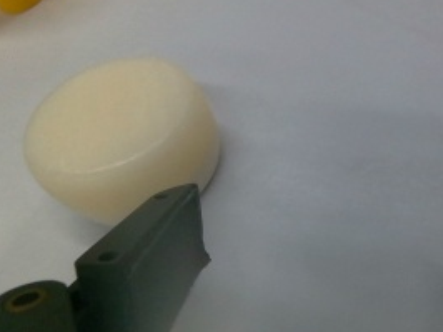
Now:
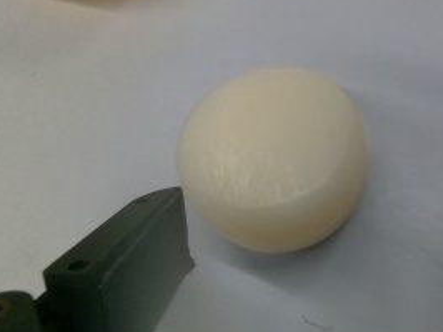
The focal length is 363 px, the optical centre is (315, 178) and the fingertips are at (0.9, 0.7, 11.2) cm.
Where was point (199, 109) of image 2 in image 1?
[52, 99]
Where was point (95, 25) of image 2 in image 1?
out of view
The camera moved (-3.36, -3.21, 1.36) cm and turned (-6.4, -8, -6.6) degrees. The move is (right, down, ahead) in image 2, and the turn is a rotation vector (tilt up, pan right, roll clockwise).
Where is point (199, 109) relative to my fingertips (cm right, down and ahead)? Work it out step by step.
Same point in image 1: (52, 99)
Lens distortion: small
Without the rotation = (52, 99) rotated by (6.4, 8, 6.6) degrees = (127, 38)
Disparity in x = 127 − 199 = -72 px
Pixels from centre = 127 − 315 = -188 px
Depth = (focal length × move right − pixels from centre × move ahead) ÷ disparity = (363 × (-3.36) − (-188) × 1.36) ÷ (-72) = (-1219.68 − (-255.68)) ÷ (-72) = -964 ÷ (-72) = 13.4 cm
Right of the camera = (x − centre x) × depth ÷ focal length = (199 − 315) × 13.4 ÷ 363 = -4.3 cm
Down from the camera = (y − centre y) × depth ÷ focal length = (109 − 178) × 13.4 ÷ 363 = -2.5 cm
Offset = (right, down, depth) − fingertips = (-4.3, -2.5, 13.4) − (0.9, 0.7, 11.2) = (-5.2, -3.2, 2.2) cm
Between the fingers? no
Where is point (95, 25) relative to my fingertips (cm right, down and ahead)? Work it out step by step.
Same point in image 1: out of view, so can't triangulate
Estimated depth ≈ 22.4 cm
Right of the camera = (x − centre x) × depth ÷ focal length = (95 − 315) × 22.4 ÷ 363 = -13.6 cm
Down from the camera = (y − centre y) × depth ÷ focal length = (25 − 178) × 22.4 ÷ 363 = -9.4 cm
Offset = (right, down, depth) − fingertips = (-13.6, -9.4, 22.4) − (0.9, 0.7, 11.2) = (-14.5, -10.1, 11.2) cm
Between the fingers? no
